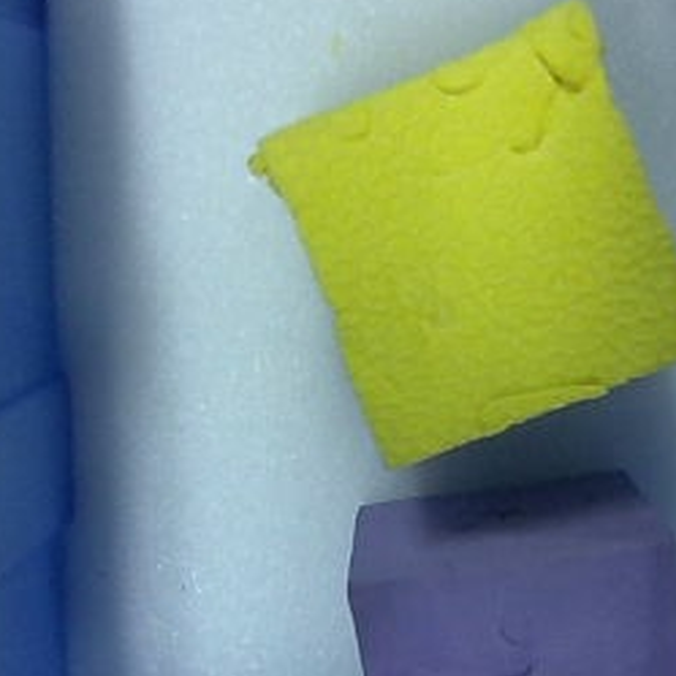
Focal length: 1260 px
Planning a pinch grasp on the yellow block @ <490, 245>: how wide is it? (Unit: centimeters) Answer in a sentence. A gripper closing on the yellow block @ <490, 245> needs an opening of about 5.5 centimeters.
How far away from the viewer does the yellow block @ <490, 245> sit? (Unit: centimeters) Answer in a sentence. Relative to the camera, the yellow block @ <490, 245> sits at a depth of 20.7 centimeters.
